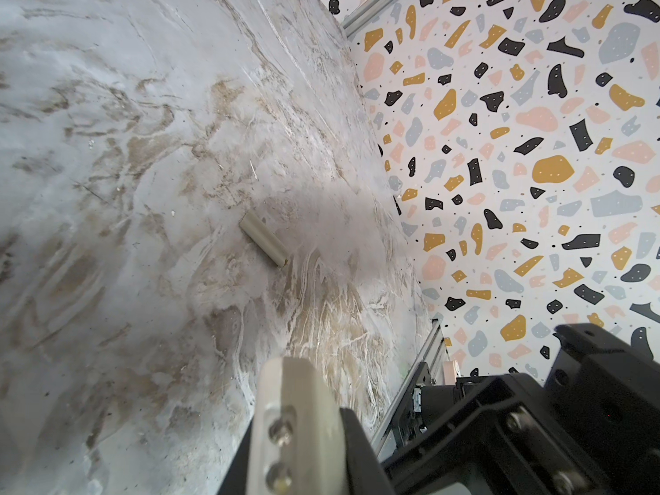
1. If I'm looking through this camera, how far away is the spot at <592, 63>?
~623 mm
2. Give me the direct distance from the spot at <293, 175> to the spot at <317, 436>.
~324 mm
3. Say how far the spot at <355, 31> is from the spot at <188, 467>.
~899 mm
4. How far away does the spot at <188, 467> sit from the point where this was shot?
~165 mm
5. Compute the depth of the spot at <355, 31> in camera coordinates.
~784 mm
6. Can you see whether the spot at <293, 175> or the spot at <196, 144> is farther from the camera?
The spot at <293, 175>
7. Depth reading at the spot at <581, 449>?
~103 mm
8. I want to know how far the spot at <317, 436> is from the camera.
~61 mm
